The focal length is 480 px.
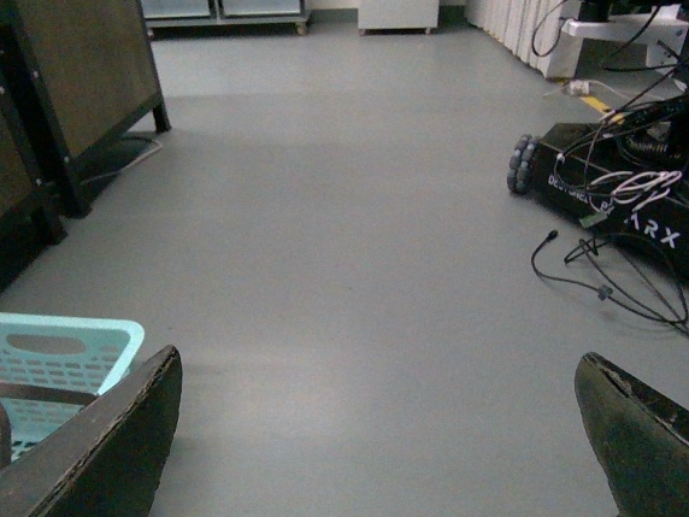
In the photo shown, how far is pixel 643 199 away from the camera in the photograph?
924 mm

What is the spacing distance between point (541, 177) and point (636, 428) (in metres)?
1.141

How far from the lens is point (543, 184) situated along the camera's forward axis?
1.123 meters

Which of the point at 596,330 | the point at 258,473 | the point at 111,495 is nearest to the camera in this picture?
the point at 111,495

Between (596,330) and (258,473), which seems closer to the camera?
(258,473)

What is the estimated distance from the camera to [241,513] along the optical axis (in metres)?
0.586

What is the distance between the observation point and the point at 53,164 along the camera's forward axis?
3.617ft

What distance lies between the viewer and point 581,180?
1040 millimetres

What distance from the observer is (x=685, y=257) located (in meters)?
0.869

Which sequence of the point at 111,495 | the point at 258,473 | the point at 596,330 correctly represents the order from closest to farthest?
the point at 111,495 → the point at 258,473 → the point at 596,330

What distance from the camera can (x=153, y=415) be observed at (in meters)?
0.084

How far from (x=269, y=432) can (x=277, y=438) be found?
17 millimetres

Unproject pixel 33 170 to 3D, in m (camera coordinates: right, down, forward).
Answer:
(-0.688, -0.194, 1.042)

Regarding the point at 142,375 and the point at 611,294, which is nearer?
the point at 142,375

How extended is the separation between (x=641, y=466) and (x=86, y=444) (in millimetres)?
89

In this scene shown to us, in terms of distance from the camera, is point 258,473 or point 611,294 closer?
point 258,473

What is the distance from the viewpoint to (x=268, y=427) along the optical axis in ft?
2.249

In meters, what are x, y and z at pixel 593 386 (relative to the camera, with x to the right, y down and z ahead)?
(0.049, 0.025, 0.094)

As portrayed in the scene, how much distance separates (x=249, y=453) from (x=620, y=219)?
2.722 feet

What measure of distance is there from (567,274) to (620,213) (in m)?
0.159

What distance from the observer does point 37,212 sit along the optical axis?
1073mm

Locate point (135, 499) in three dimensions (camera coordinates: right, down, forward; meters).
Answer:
(-0.036, 0.041, 0.081)

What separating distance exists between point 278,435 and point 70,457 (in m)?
0.650
